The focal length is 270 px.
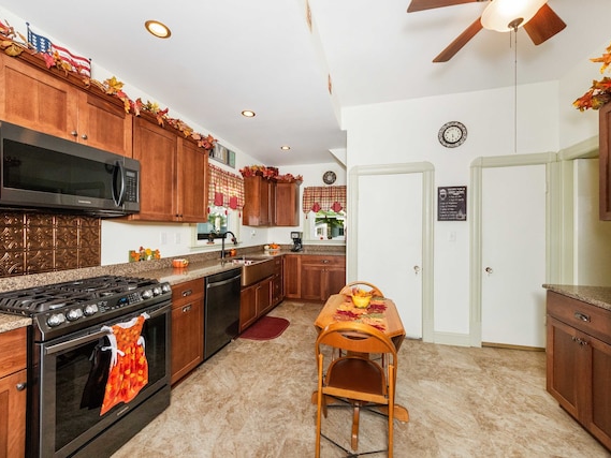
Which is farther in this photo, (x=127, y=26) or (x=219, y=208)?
(x=219, y=208)

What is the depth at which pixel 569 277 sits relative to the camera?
111 inches

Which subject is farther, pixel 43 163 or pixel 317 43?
pixel 317 43

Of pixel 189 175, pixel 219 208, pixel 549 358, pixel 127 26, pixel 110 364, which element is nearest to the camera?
pixel 110 364

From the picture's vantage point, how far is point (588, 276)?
8.92ft

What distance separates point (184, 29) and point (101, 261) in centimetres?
186

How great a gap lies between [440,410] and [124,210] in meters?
2.78

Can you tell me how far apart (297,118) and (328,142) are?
951 millimetres

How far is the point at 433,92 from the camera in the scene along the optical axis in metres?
3.10

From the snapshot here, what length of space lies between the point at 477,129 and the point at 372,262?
1948 mm

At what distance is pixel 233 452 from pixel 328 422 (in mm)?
636

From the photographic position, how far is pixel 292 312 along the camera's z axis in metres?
4.23

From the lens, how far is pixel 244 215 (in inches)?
182

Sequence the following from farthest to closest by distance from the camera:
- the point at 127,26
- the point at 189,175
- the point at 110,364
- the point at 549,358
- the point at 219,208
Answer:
1. the point at 219,208
2. the point at 189,175
3. the point at 549,358
4. the point at 127,26
5. the point at 110,364

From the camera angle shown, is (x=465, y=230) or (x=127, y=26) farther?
(x=465, y=230)

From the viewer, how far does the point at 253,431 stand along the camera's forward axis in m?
1.76

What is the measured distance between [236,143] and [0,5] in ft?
8.65

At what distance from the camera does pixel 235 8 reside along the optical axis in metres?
1.59

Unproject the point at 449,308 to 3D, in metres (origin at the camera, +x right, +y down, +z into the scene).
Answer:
(1.67, 0.93, 3.14)

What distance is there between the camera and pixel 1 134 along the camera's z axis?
4.26 ft

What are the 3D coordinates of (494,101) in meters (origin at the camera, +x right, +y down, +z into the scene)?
(2.12, -1.44, 3.04)

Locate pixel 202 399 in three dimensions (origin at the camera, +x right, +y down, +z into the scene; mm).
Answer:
(-810, 1337, 2082)

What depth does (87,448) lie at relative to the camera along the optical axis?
1412 millimetres
